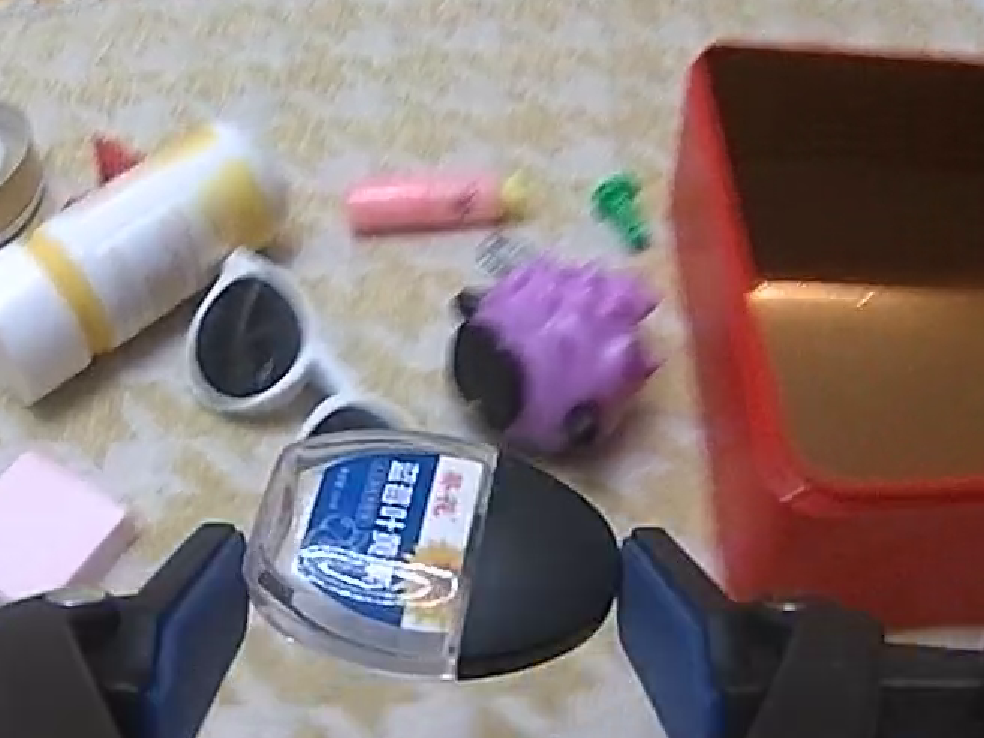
1. To bring the pink marker located at column 382, row 205 to the purple spiky toy located at column 548, row 346, should the robot move it toward the left or the right side of the image?
right
2. Picture-wise, does getting the purple spiky toy located at column 548, row 346 to the pink marker located at column 382, row 205 require moving it down or up?
up
3. Check this for me: is the purple spiky toy located at column 548, row 346 narrower than 4 cm?
No
